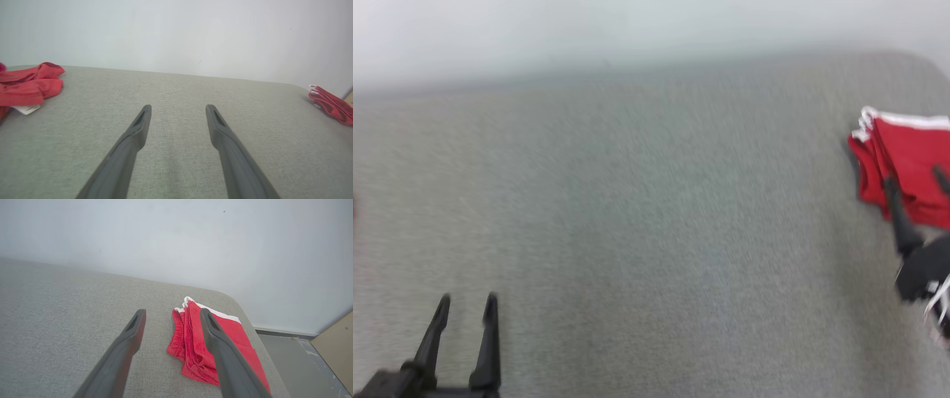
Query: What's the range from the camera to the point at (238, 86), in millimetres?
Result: It's roughly 383 millimetres from the lens.
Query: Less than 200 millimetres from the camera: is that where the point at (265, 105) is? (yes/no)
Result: no
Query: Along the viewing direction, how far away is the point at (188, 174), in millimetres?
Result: It's about 156 millimetres away.
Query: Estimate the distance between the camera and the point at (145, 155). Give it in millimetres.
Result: About 164 millimetres from the camera.
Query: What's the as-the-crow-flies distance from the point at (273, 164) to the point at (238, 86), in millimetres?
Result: Straight line: 241 millimetres.
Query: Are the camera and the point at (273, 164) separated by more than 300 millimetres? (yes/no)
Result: no
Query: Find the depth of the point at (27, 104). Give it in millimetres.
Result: 174 millimetres from the camera.
